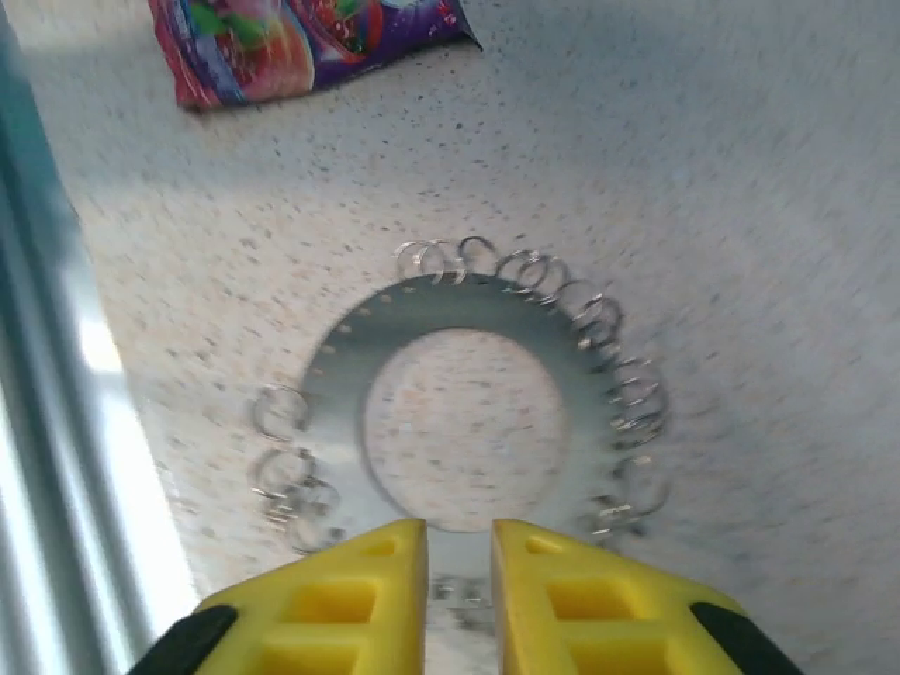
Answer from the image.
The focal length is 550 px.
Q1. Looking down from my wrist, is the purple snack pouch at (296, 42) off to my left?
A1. yep

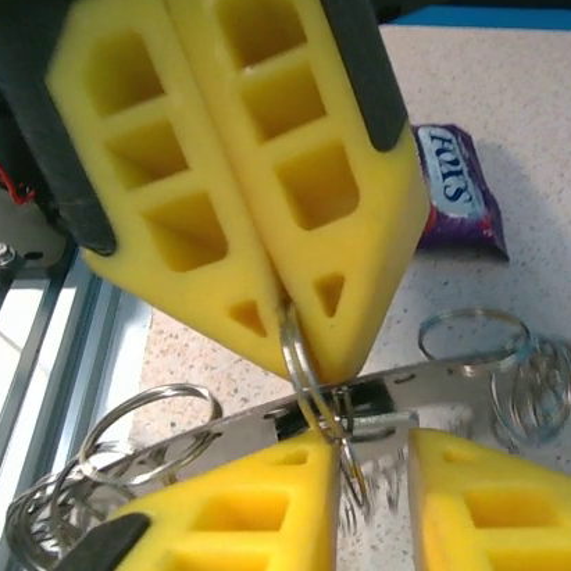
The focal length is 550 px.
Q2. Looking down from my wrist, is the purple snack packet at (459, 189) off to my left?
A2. nope

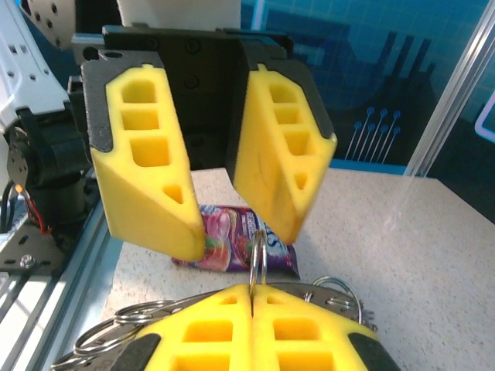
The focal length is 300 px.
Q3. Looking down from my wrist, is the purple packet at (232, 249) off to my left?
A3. yep

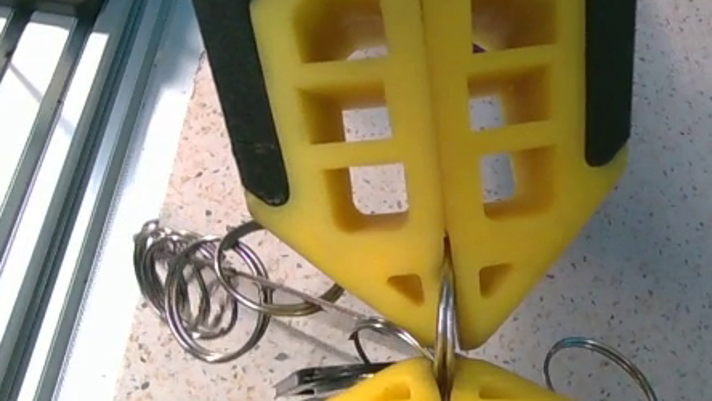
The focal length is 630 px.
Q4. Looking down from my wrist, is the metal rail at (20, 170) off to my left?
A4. yep

